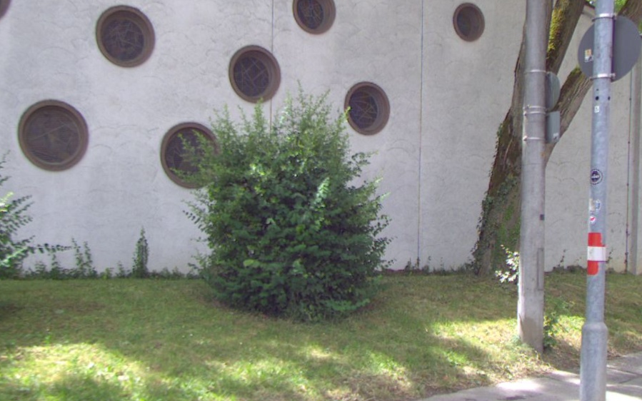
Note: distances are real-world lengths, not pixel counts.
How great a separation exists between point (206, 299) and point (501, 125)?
5.54 meters

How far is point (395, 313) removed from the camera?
25.3ft

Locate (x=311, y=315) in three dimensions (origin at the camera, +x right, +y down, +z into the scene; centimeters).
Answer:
(-10, 114, 726)

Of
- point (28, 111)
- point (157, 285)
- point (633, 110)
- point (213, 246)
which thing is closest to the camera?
point (213, 246)

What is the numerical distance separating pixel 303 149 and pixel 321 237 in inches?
37.9

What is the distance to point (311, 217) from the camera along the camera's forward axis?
7148 mm

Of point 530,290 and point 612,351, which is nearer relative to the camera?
point 530,290

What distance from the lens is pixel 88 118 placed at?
10.4 m

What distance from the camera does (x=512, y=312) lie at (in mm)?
8529

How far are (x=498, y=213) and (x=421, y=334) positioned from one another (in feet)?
12.4

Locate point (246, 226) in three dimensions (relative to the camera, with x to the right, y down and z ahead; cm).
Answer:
(-78, 27, 737)

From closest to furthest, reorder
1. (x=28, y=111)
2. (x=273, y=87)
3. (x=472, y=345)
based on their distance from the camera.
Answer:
(x=472, y=345) → (x=28, y=111) → (x=273, y=87)

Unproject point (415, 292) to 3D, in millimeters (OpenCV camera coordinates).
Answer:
(1245, 1169, 9347)

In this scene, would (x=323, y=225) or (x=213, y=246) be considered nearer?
(x=323, y=225)

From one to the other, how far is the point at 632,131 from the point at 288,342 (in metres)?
10.8

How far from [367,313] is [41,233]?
517cm

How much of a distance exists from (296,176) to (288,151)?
29 cm

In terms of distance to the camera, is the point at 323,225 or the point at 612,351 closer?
the point at 323,225

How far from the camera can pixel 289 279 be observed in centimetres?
715

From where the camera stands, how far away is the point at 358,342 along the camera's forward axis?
21.4 feet

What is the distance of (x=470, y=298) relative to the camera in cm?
901

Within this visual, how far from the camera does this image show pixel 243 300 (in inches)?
294

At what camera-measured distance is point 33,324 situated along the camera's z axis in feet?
19.7
